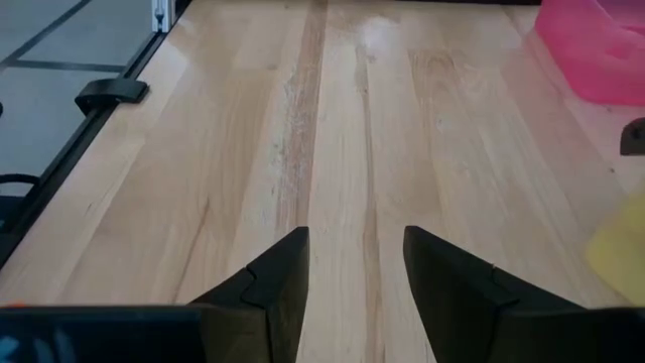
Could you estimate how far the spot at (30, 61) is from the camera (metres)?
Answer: 1.834 m from the camera.
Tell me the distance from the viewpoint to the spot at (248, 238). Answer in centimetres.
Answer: Around 21.4 cm.
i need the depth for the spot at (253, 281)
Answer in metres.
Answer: Depth: 0.067 m.
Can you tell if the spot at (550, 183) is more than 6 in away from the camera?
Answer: Yes
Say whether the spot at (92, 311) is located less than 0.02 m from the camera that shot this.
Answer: No
